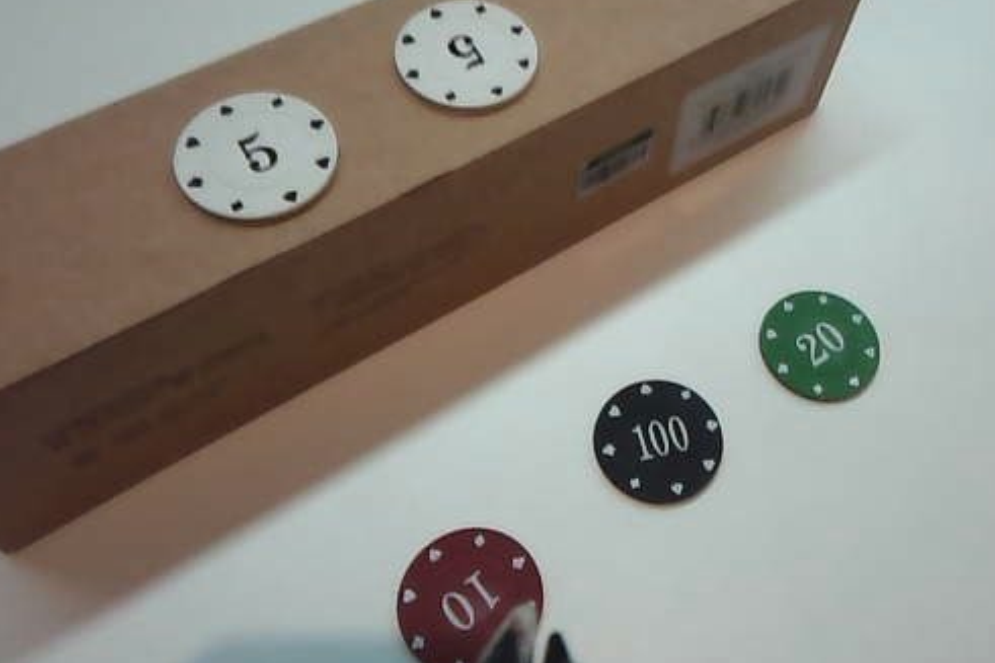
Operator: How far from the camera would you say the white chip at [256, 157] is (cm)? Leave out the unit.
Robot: 22.7
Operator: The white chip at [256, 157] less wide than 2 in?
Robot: Yes
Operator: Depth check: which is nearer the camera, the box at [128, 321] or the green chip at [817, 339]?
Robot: box
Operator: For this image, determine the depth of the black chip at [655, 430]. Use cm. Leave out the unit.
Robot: 27.4
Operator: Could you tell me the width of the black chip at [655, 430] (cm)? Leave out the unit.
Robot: 3.8
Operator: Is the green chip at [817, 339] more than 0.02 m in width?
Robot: Yes
